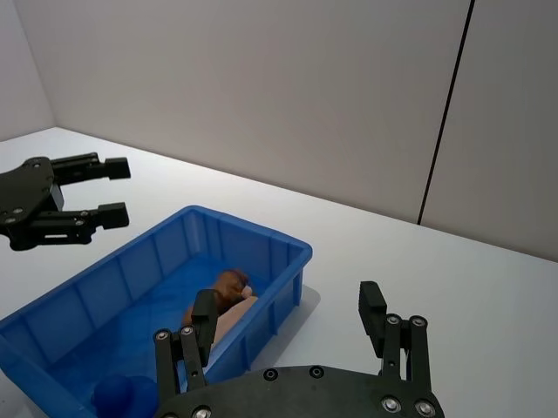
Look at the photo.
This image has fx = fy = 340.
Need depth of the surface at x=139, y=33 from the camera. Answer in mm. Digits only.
638

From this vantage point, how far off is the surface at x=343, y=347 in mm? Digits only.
342

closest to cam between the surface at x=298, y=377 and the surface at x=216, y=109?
surface at x=298, y=377

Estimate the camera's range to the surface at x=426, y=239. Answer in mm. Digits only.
492

